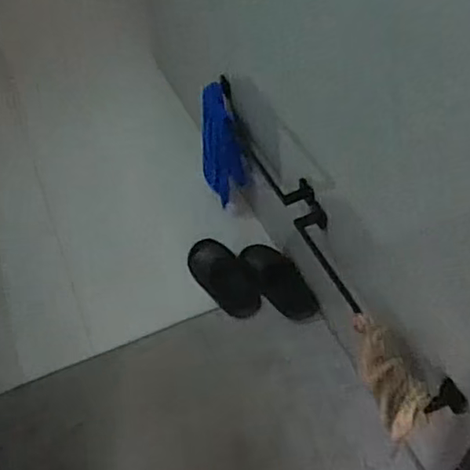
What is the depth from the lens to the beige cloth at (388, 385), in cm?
106.3
